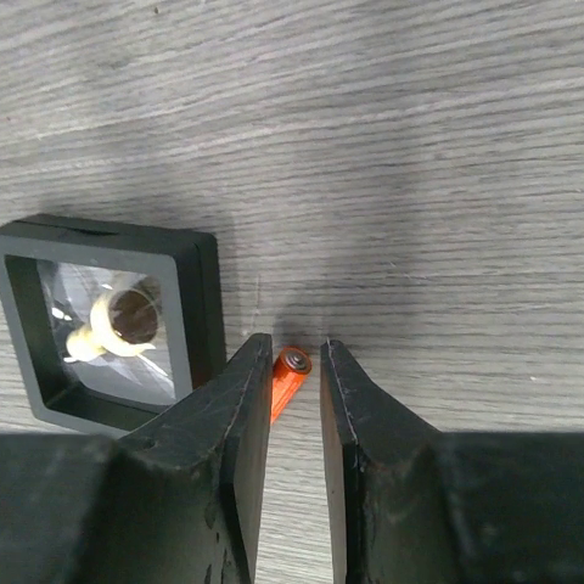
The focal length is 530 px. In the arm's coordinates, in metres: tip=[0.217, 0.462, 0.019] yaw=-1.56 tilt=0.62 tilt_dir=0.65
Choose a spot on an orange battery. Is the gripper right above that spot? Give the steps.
Orange battery: at (293, 365)
Where the gripper would land: (300, 346)
Offset right in the picture ~ -0.001 m
Offset up in the picture ~ -0.006 m
Picture right, in the arm's axes = (cos(yaw), sin(yaw)) = (cos(-1.56), sin(-1.56)) = (0.011, -1.000)
Picture up, in the arm's axes = (-sin(yaw), cos(yaw)) = (1.000, 0.011)
Move = offset right * picture right + offset up * picture up = -0.001 * (0.011, -1.000) + (-0.006) * (1.000, 0.011) = (-0.006, 0.001) m
Goal = tip + move = (0.217, 0.462) + (-0.006, 0.001) = (0.211, 0.463) m
Distance to move = sqrt((-0.006)**2 + 0.001**2) = 0.006 m
Lined up (within 0.02 m)? 0.006 < 0.02, so yes
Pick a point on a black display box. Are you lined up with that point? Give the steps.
Black display box: at (46, 240)
Where the gripper would land: (300, 346)
Offset right in the picture ~ -0.070 m
Offset up in the picture ~ 0.029 m
Picture right, in the arm's axes = (cos(yaw), sin(yaw)) = (cos(-1.56), sin(-1.56)) = (0.011, -1.000)
Picture up, in the arm's axes = (-sin(yaw), cos(yaw)) = (1.000, 0.011)
Move = offset right * picture right + offset up * picture up = -0.070 * (0.011, -1.000) + 0.029 * (1.000, 0.011) = (0.028, 0.070) m
Goal = tip + move = (0.217, 0.462) + (0.028, 0.070) = (0.245, 0.532) m
Distance to move = sqrt(0.028**2 + 0.070**2) = 0.075 m
Lined up (within 0.02 m)? 0.075 >= 0.02, so no
